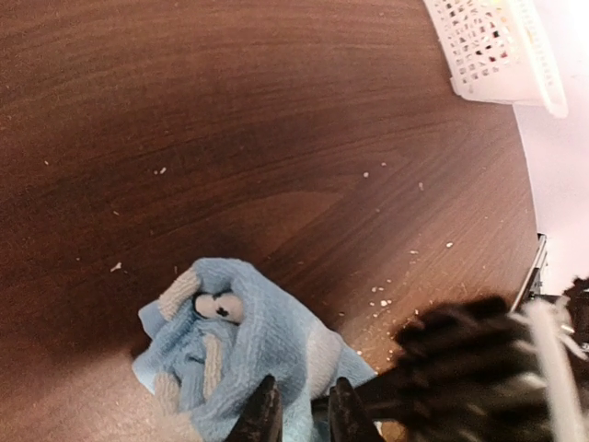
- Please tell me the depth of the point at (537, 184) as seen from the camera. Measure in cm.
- 48.9 cm
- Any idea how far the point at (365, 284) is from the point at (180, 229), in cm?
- 12.4 cm
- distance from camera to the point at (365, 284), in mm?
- 202 mm
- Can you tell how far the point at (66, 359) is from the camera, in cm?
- 10.1 cm
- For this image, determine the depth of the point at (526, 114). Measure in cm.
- 44.0 cm
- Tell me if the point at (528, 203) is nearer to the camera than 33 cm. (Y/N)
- N
